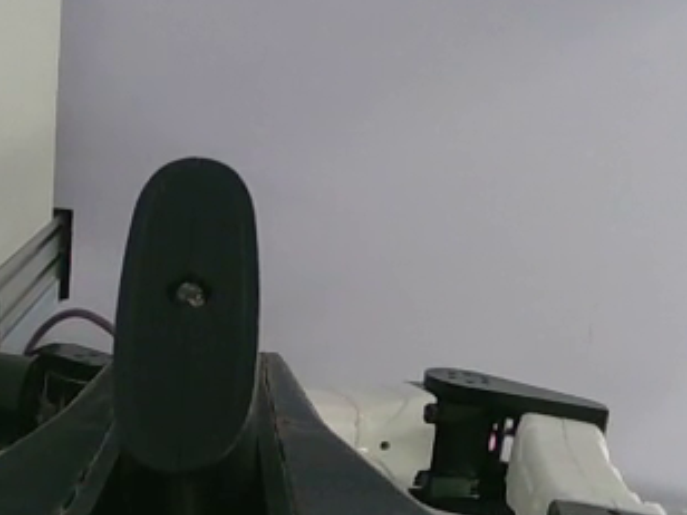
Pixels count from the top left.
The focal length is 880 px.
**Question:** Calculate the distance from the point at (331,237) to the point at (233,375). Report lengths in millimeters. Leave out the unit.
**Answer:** 759

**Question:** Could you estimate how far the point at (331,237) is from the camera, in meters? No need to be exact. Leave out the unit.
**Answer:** 0.84

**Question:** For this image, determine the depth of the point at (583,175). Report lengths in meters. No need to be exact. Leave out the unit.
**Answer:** 0.84

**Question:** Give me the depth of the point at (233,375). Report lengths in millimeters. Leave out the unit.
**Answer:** 85

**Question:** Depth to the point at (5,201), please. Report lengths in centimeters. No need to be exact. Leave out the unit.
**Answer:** 65

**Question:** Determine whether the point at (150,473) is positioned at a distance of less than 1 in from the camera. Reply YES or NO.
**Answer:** NO

